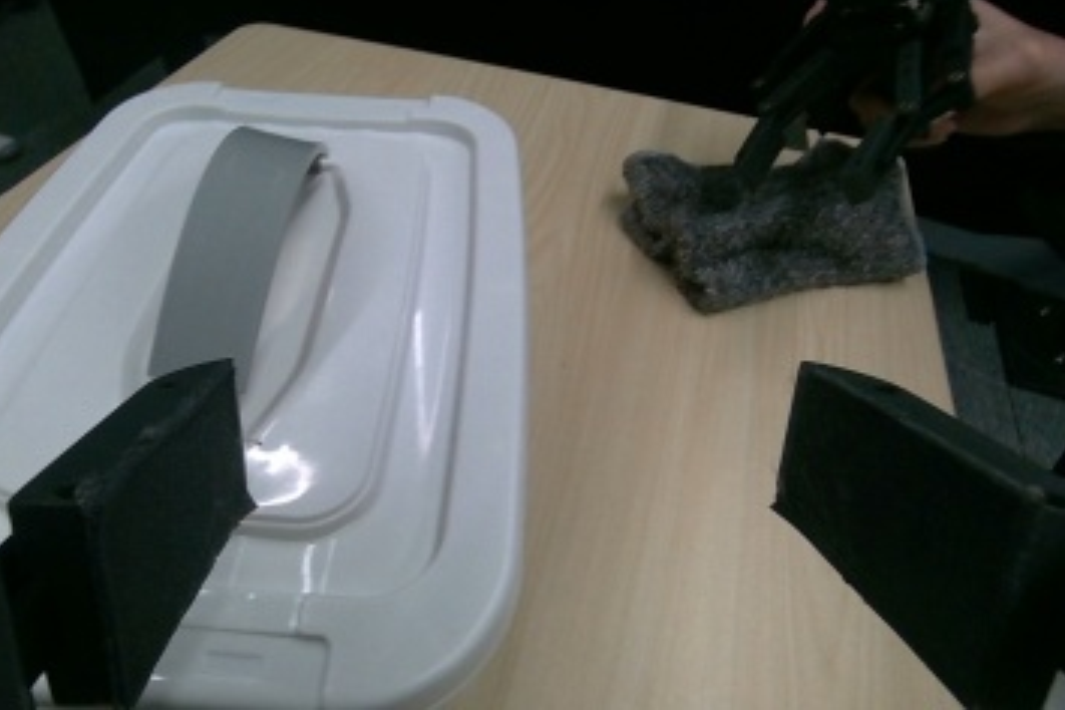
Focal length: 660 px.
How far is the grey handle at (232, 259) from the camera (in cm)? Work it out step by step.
Actual size ≈ 2.5 cm
Edges: (180, 242), (274, 273)
Size in the image = √((274 − 180)² + (273 − 242)²) = 99 px
Distance from the camera = focal length × actual size ÷ size in the image = 660 × 2.5 ÷ 99 = 16.7 cm
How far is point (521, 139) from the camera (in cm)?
51.0
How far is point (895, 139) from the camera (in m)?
0.33
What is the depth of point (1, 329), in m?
0.19
